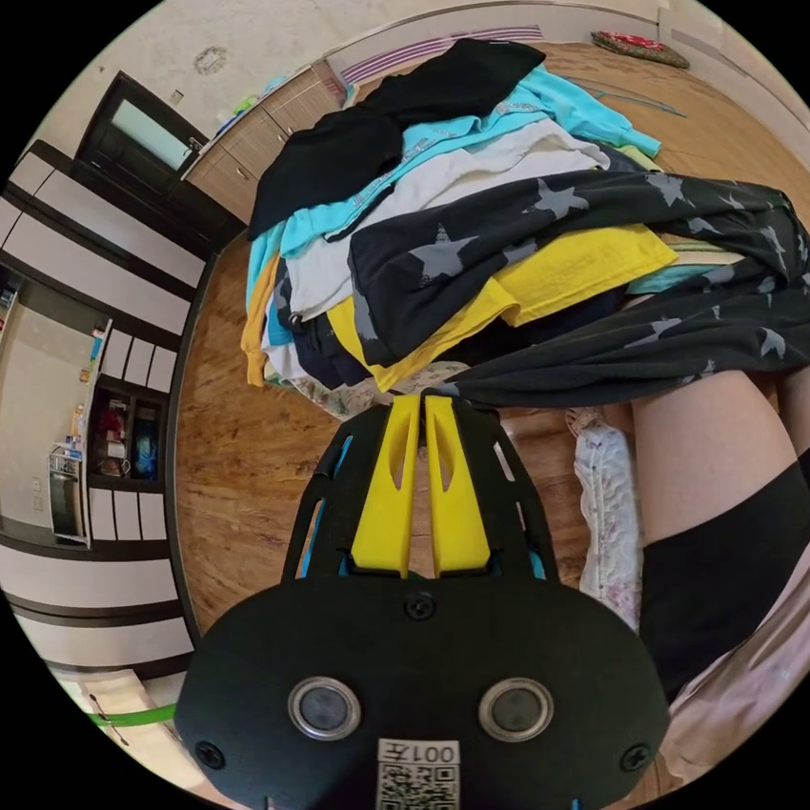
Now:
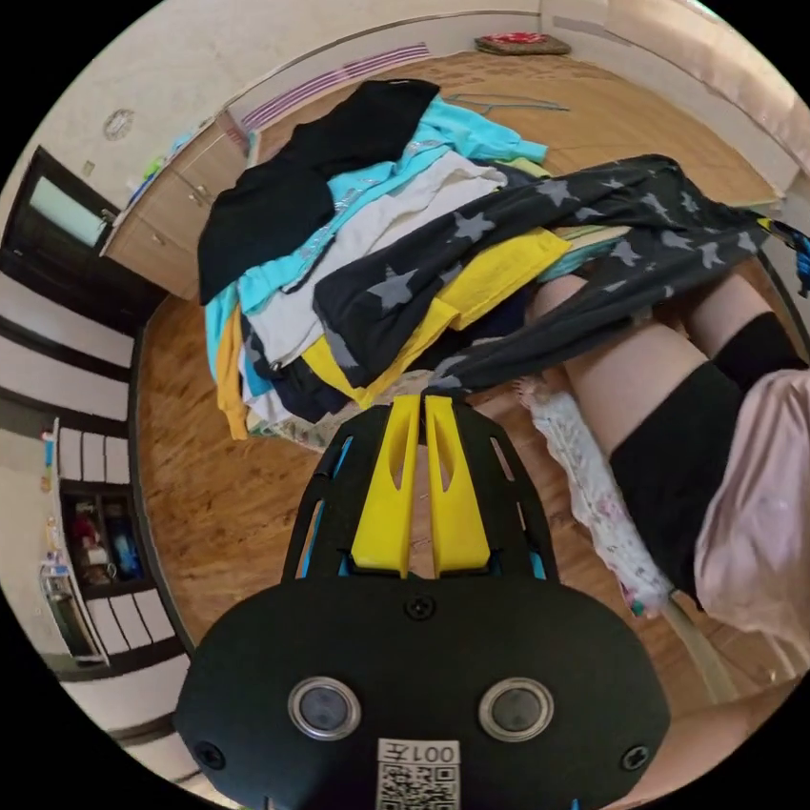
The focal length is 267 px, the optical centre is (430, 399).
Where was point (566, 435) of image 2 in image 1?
[607, 494]
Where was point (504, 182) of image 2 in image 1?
[606, 164]
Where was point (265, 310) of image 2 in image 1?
[303, 255]
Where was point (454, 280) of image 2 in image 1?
[521, 262]
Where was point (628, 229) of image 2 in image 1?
[743, 259]
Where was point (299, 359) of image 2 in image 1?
[323, 316]
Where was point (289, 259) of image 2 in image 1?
[341, 205]
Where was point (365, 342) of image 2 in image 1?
[392, 314]
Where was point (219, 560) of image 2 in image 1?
[228, 487]
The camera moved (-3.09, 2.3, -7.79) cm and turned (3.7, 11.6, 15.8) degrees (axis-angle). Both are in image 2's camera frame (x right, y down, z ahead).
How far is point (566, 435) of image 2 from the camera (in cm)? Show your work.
In image 1: (607, 494)
Lens distortion: too large to triangulate
Estimated depth ≈ 39.4 cm
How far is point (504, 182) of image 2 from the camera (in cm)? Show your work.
In image 1: (606, 164)
Lens distortion: too large to triangulate
Estimated depth ≈ 39.2 cm
